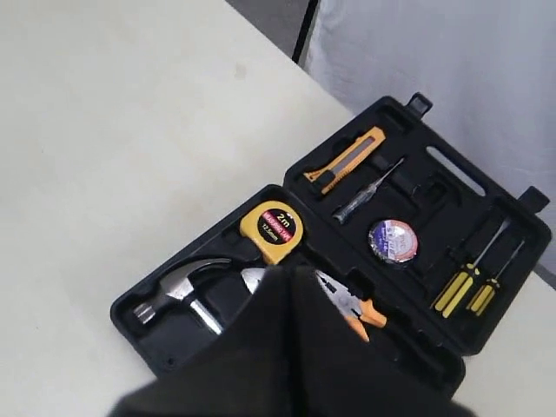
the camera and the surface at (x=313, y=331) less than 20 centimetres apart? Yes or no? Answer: Yes.
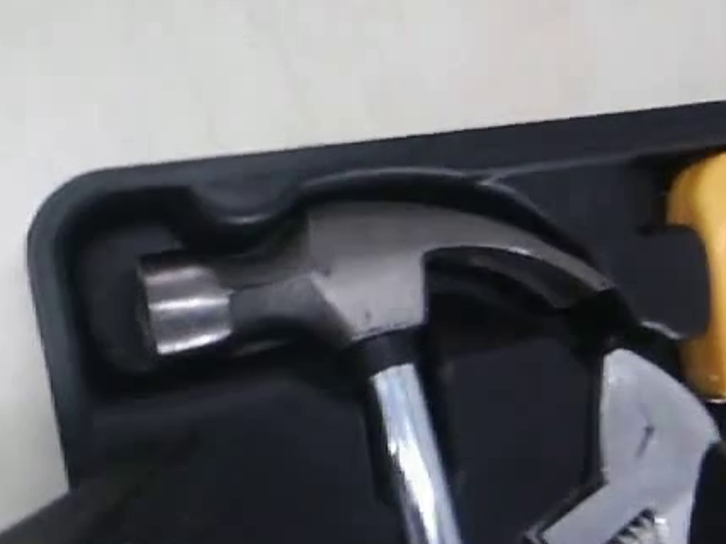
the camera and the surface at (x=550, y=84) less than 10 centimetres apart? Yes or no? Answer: No.
